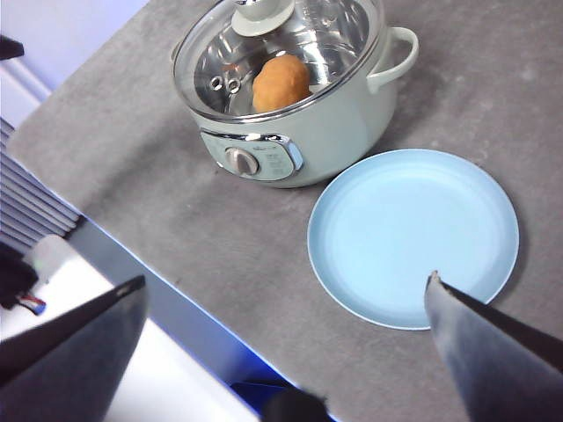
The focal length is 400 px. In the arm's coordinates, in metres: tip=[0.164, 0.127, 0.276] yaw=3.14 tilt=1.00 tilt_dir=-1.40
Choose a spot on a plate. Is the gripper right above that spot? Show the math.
Plate: at (405, 214)
Where the gripper would land: (365, 408)
Offset right in the image ≈ 0.064 m
Offset up in the image ≈ 0.182 m
Image right, in the arm's axes = (cos(yaw), sin(yaw)) = (cos(3.14), sin(3.14)) = (-1.000, 0.002)
Image up, in the arm's axes = (-sin(yaw), cos(yaw)) = (-0.002, -1.000)
Move = offset right · image right + offset up · image up = 0.064 · (-1.000, 0.002) + 0.182 · (-0.002, -1.000) = (-0.064, -0.182) m
Target = tip + move = (0.164, 0.127) + (-0.064, -0.182) = (0.100, -0.055) m
Distance to move = √((-0.064)² + (-0.182)²) = 0.193 m
Lined up (within 0.02 m)? 0.193 ≥ 0.02, so no
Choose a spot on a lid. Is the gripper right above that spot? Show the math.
Lid: at (331, 34)
Where the gripper would land: (365, 408)
Offset right in the image ≈ 0.009 m (as if seen from straight overhead; perspective puts the point's pixel left of the landing spot)
Offset up in the image ≈ 0.398 m
Image right, in the arm's axes = (cos(yaw), sin(yaw)) = (cos(3.14), sin(3.14)) = (-1.000, 0.002)
Image up, in the arm's axes = (-sin(yaw), cos(yaw)) = (-0.002, -1.000)
Move = offset right · image right + offset up · image up = 0.009 · (-1.000, 0.002) + 0.398 · (-0.002, -1.000) = (-0.010, -0.398) m
Target = tip + move = (0.164, 0.127) + (-0.010, -0.398) = (0.154, -0.271) m
Distance to move = √((-0.010)² + (-0.398)²) = 0.398 m
Lined up (within 0.02 m)? 0.398 ≥ 0.02, so no
